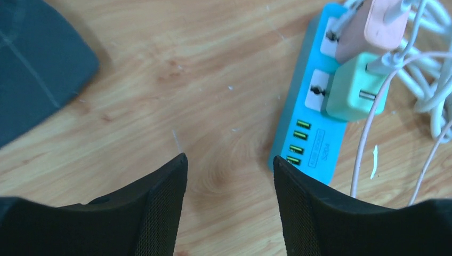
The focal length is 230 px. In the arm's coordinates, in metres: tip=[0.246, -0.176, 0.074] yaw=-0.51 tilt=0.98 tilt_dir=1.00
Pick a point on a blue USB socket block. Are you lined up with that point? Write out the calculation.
Blue USB socket block: at (309, 133)
Where the gripper would land if lowered straight down: (223, 157)
Gap right in the image ≈ 0.071 m
Gap up in the image ≈ 0.021 m
Image right, in the arm's axes = (cos(yaw), sin(yaw)) = (cos(-0.51), sin(-0.51)) = (0.873, -0.488)
Image up, in the arm's axes = (-sin(yaw), cos(yaw)) = (0.488, 0.873)
Move = gap right × image right + gap up × image up = 0.071 × (0.873, -0.488) + 0.021 × (0.488, 0.873) = (0.072, -0.016) m
Goal = tip + move = (0.246, -0.176) + (0.072, -0.016) = (0.318, -0.192) m
Distance to move = √(0.072² + (-0.016)²) = 0.074 m
Lined up (within 0.02 m)? 0.074 ≥ 0.02, so no
